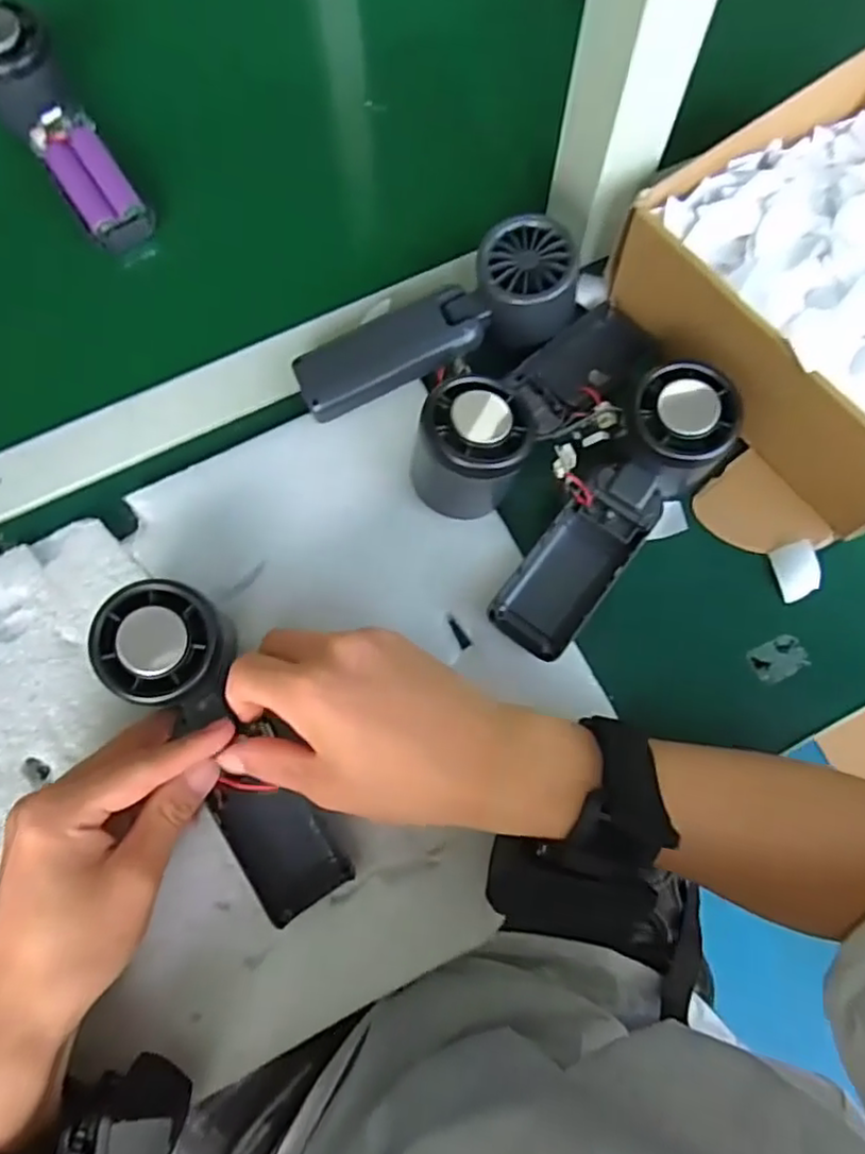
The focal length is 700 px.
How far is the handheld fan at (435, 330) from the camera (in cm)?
39.2
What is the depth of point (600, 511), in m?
0.342
